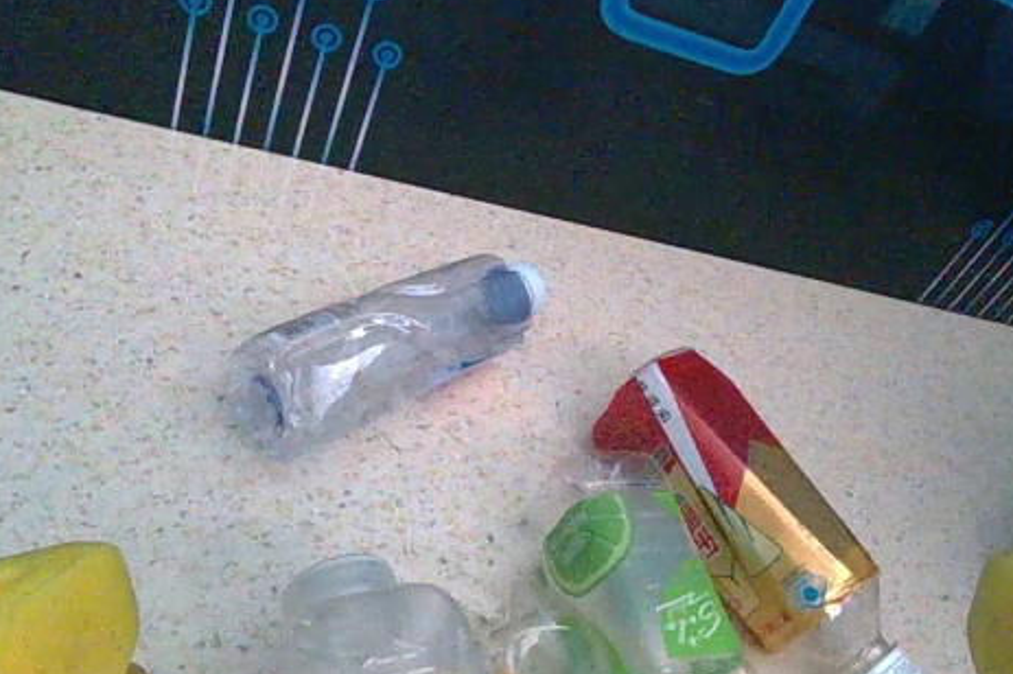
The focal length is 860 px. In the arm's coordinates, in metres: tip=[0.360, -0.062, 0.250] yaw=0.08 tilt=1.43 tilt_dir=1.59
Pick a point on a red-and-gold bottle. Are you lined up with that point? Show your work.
Red-and-gold bottle: pixel (736, 502)
Spot straight below the gripper: below the picture
Offset right in the picture ≈ 0.167 m
Offset up in the picture ≈ 0.199 m
Picture right, in the arm's axes = (cos(yaw), sin(yaw)) = (cos(0.08), sin(0.08)) = (0.997, 0.080)
Picture up, in the arm's axes = (-sin(yaw), cos(yaw)) = (-0.080, 0.997)
Move = offset right · picture right + offset up · picture up = 0.167 · (0.997, 0.080) + 0.199 · (-0.080, 0.997) = (0.151, 0.212) m
New position = tip + move = (0.360, -0.062) + (0.151, 0.212) = (0.511, 0.150) m
Distance to move = √(0.151² + 0.212²) = 0.260 m
Lined up (within 0.02 m)? 0.260 ≥ 0.02, so no
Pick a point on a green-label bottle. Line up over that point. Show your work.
Green-label bottle: pixel (637, 598)
Spot straight below the gripper: below the picture
Offset right in the picture ≈ 0.113 m
Offset up in the picture ≈ 0.137 m
Picture right, in the arm's axes = (cos(yaw), sin(yaw)) = (cos(0.08), sin(0.08)) = (0.997, 0.080)
Picture up, in the arm's axes = (-sin(yaw), cos(yaw)) = (-0.080, 0.997)
Move = offset right · picture right + offset up · picture up = 0.113 · (0.997, 0.080) + 0.137 · (-0.080, 0.997) = (0.102, 0.146) m
New position = tip + move = (0.360, -0.062) + (0.102, 0.146) = (0.462, 0.084) m
Distance to move = √(0.102² + 0.146²) = 0.178 m
Already lined up (within 0.02 m)? 0.178 ≥ 0.02, so no
